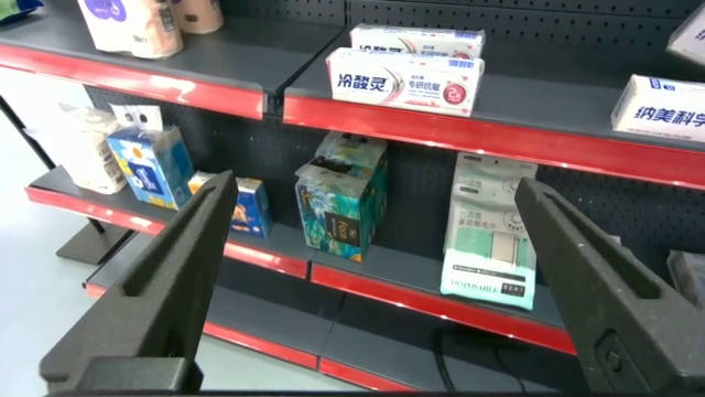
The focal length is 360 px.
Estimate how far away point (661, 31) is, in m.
0.573
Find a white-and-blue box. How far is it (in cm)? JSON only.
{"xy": [150, 152], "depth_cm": 78.6}
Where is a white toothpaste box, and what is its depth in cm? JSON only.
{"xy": [412, 82], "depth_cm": 45.3}
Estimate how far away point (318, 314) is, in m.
1.056
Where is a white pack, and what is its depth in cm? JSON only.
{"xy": [659, 110], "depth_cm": 41.2}
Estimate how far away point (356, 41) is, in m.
0.545
